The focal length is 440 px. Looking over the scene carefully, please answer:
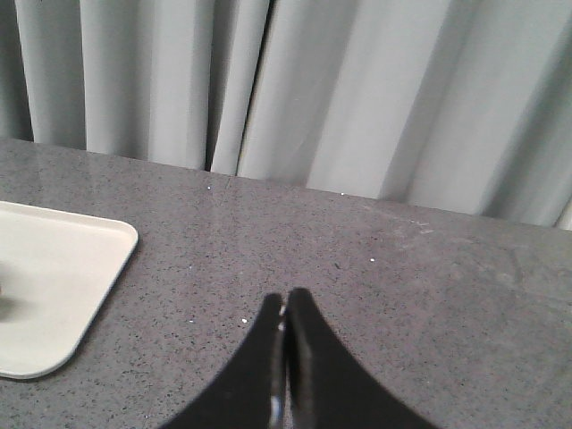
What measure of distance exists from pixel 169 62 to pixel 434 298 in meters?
0.48

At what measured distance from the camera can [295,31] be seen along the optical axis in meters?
0.60

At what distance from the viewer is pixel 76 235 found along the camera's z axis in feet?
1.71

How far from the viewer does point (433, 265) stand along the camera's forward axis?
588 millimetres

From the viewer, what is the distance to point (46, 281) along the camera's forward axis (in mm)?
453

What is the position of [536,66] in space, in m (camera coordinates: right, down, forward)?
(0.346, -0.188, 0.607)

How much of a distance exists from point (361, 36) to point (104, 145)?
0.43 m

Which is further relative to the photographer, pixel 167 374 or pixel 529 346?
pixel 529 346

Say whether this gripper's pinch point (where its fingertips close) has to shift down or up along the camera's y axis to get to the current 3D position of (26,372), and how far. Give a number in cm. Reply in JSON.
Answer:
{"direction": "down", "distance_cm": 10.5}

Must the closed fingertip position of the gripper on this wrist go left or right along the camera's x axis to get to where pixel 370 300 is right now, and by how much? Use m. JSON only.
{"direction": "right", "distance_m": 0.098}

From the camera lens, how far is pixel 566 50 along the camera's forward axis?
23.83 inches

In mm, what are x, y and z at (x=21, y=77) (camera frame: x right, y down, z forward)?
(-402, -195, 683)

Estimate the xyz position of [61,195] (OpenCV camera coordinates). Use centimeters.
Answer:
(-29.5, -1.2, 58.9)

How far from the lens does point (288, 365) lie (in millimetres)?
91

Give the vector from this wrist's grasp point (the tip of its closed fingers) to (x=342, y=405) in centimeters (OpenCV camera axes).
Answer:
(0.6, -0.2, -5.2)

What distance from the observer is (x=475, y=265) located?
605mm

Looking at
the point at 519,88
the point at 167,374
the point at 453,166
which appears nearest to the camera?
the point at 167,374

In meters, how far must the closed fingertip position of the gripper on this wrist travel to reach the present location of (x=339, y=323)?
0.37

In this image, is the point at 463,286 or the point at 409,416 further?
the point at 463,286

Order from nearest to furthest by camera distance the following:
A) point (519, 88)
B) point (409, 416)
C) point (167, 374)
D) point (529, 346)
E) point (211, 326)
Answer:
point (409, 416) < point (167, 374) < point (211, 326) < point (529, 346) < point (519, 88)

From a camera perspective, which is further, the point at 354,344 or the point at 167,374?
the point at 354,344

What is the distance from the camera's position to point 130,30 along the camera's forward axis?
63.4 cm

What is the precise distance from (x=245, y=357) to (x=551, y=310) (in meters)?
0.58

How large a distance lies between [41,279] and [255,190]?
31.9 centimetres

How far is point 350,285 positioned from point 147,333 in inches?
9.33

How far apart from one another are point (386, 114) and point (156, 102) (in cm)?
34.6

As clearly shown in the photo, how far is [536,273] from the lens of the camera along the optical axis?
61.1 cm
